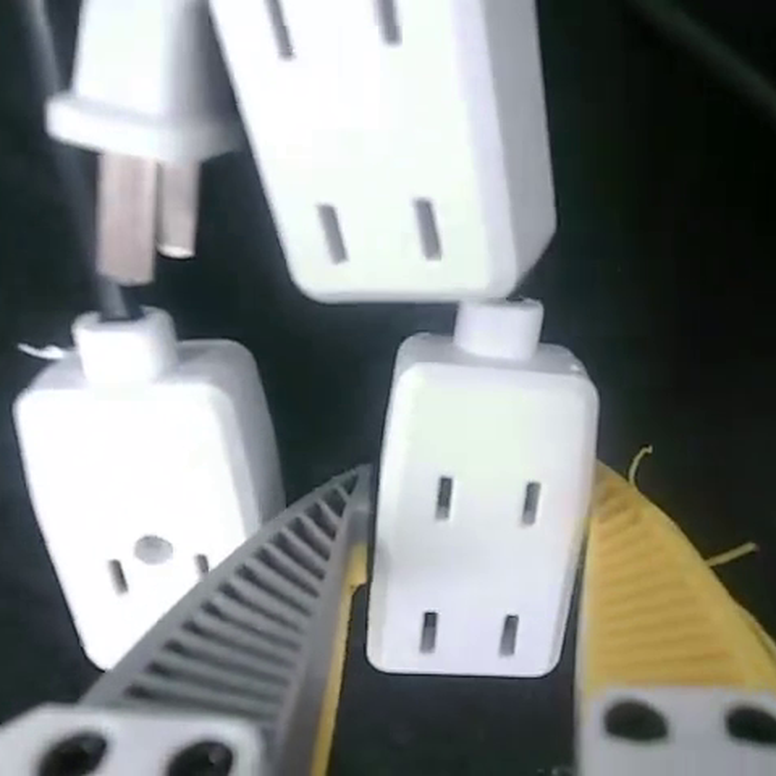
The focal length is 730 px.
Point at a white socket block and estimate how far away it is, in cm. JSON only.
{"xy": [490, 421], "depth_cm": 9.8}
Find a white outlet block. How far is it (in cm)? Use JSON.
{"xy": [393, 113], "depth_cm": 7.1}
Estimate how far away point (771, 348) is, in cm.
11.5
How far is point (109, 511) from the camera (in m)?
0.100
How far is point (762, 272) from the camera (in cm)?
10.9
